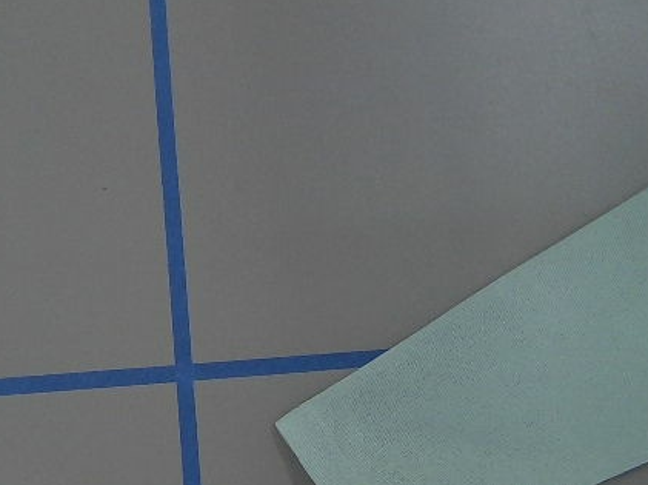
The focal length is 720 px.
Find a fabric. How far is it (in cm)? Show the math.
Pixel: (596, 357)
Edge pixels: (506, 274), (625, 470)
Size in pixels = sqrt((625 - 506)**2 + (470 - 274)**2) = 229 px
Physical size ~ 13.7 cm
Distance from the camera = focal length * physical size / size in pixels = 720 * 13.7 / 229 = 43.1 cm
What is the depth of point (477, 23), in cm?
45.6
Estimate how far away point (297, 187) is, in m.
0.43
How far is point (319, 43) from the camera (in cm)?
44.5
